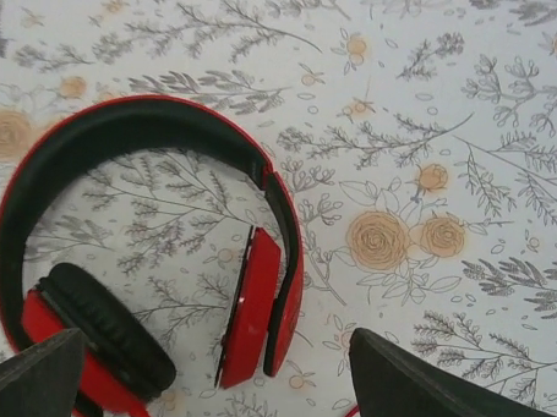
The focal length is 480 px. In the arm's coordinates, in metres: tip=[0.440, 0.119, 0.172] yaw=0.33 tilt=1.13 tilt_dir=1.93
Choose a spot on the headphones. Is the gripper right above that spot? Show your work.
Headphones: at (127, 368)
Where the gripper would land: (227, 361)
Offset right in the image ≈ -0.047 m
Offset up in the image ≈ -0.003 m
Image right, in the arm's axes = (cos(yaw), sin(yaw)) = (cos(0.33), sin(0.33)) = (0.946, 0.324)
Image up, in the arm's axes = (-sin(yaw), cos(yaw)) = (-0.324, 0.946)
Move = offset right × image right + offset up × image up = -0.047 × (0.946, 0.324) + (-0.003) × (-0.324, 0.946) = (-0.043, -0.018) m
Goal = tip + move = (0.440, 0.119) + (-0.043, -0.018) = (0.397, 0.101) m
Distance to move = √((-0.043)² + (-0.018)²) = 0.047 m
Lined up (within 0.02 m)? 0.047 ≥ 0.02, so no
